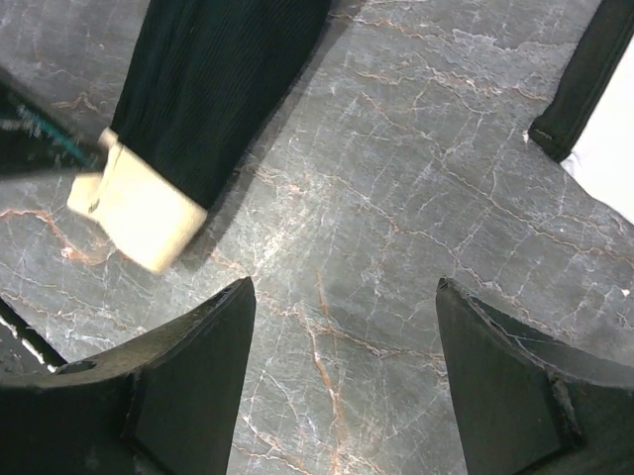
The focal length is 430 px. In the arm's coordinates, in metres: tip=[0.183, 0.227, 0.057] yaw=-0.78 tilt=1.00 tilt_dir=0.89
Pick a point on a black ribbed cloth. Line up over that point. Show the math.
Black ribbed cloth: at (221, 53)
Spot straight below the gripper: (361, 286)
Offset right in the image ~ -0.060 m
Offset up in the image ~ 0.104 m
Image right, in the arm's axes = (cos(yaw), sin(yaw)) = (cos(-0.78), sin(-0.78)) = (0.711, -0.703)
Image up, in the arm's axes = (-sin(yaw), cos(yaw)) = (0.703, 0.711)
Move = offset right * image right + offset up * image up = -0.060 * (0.711, -0.703) + 0.104 * (0.703, 0.711) = (0.030, 0.116) m
Goal = tip + move = (0.183, 0.227) + (0.030, 0.116) = (0.213, 0.343) m
Distance to move = sqrt(0.030**2 + 0.116**2) = 0.120 m
Lined up before moving (within 0.02 m)? 0.120 >= 0.02, so no
